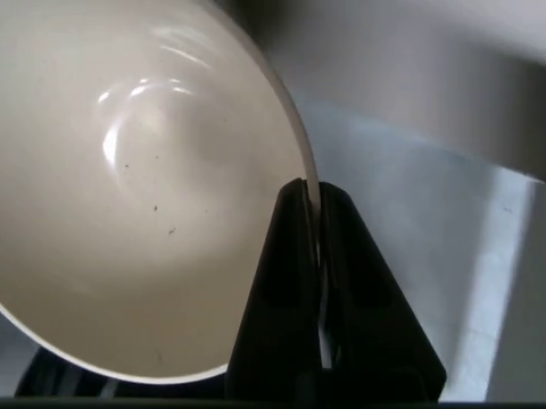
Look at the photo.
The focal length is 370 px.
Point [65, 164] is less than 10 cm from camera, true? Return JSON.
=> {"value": false}
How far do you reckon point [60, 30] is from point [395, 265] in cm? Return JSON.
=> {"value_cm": 52.6}
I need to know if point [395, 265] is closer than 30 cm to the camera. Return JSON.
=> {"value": false}
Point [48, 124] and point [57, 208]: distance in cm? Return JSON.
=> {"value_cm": 4.1}
